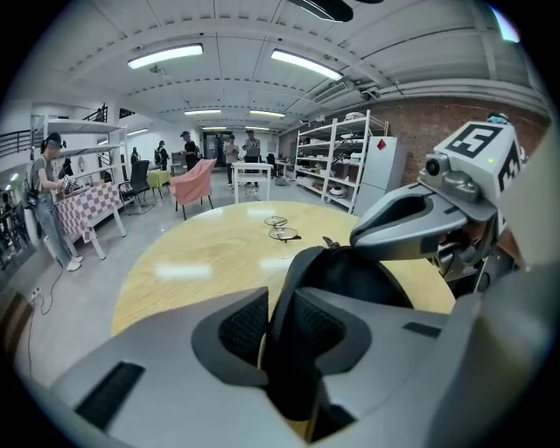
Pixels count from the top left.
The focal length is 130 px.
[INFO] closer one (the surface at (163, 263), the surface at (230, 238)): the surface at (163, 263)
[INFO] closer one (the surface at (233, 127), the surface at (207, 223)): the surface at (207, 223)
[INFO] closer one (the surface at (382, 122), the surface at (345, 145)): the surface at (382, 122)
[INFO] the surface at (360, 109) distance from viewpoint: 2.28 meters
[INFO] spatial distance the surface at (382, 122) to the surface at (360, 109): 0.91 meters
